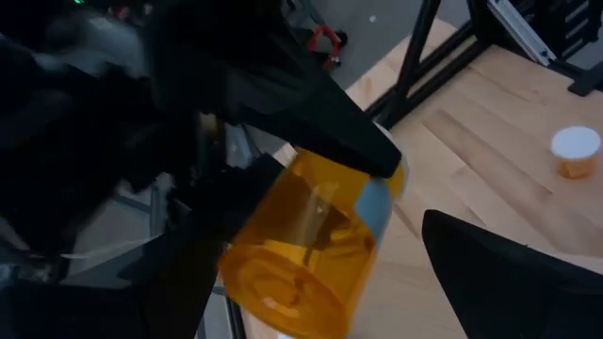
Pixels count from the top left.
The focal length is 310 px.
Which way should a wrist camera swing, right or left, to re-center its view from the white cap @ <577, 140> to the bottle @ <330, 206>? left
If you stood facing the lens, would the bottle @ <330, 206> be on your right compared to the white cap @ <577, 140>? yes
